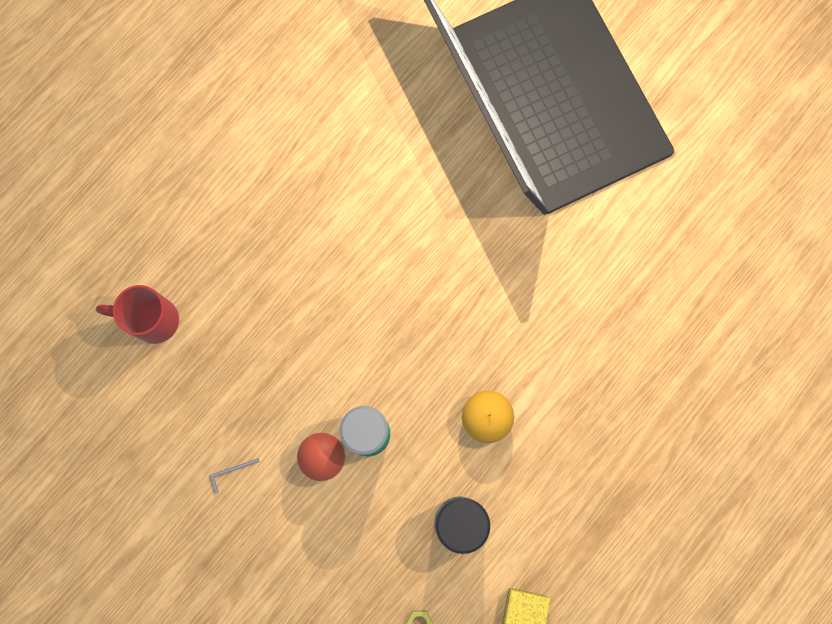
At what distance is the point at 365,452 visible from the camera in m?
1.30

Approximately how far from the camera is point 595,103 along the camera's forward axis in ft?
4.92

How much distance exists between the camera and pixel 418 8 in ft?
5.06

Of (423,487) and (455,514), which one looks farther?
(423,487)

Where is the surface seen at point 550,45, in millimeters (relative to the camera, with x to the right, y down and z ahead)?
(212, -420, 1516)

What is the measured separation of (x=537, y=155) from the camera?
148.5 centimetres

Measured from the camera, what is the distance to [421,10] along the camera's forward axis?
154.0cm

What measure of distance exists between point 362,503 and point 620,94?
2.431ft

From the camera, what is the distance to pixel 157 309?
145.4 centimetres

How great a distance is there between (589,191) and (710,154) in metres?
0.20

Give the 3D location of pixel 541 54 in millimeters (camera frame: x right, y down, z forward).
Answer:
(197, -404, 1513)

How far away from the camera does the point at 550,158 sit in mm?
1484

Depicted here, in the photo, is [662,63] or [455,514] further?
[662,63]

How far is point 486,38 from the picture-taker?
4.981ft

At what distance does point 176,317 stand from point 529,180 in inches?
22.04

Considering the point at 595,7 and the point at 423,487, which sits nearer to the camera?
the point at 423,487

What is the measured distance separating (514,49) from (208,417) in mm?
739
